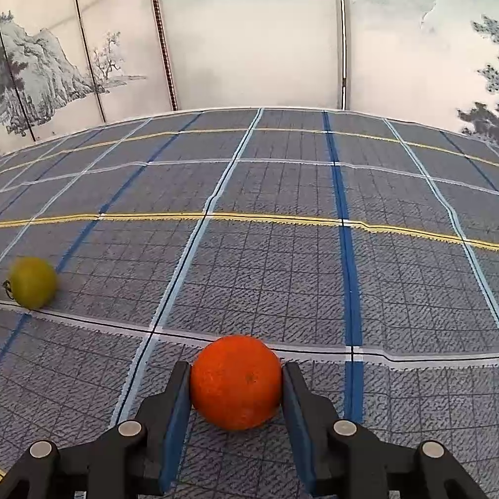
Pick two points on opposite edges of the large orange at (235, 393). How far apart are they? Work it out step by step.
True span ≈ 3.5 cm
Endpoints: (235, 335), (235, 430)
Span in the image = 430 − 335 = 95 px
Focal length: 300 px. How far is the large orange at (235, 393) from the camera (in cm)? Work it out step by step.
Distance = focal length × true span ÷ span in the image = 300 × 3.5 ÷ 95 = 11.1 cm
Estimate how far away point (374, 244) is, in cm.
19.1
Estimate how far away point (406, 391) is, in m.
0.121
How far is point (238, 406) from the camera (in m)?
0.100
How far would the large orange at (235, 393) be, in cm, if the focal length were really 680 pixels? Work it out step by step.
Distance = focal length × true span ÷ span in the image = 680 × 3.5 ÷ 95 = 25.1 cm
